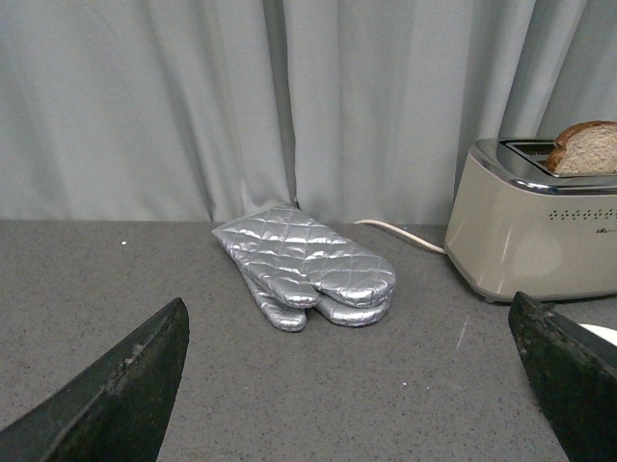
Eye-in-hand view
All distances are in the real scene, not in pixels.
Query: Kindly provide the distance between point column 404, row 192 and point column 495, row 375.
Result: 32.7 cm
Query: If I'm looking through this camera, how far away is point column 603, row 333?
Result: 45.8 cm
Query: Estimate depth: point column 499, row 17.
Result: 50.0 cm
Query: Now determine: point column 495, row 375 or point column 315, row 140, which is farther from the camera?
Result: Point column 315, row 140
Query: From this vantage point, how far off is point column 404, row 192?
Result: 64.9 cm
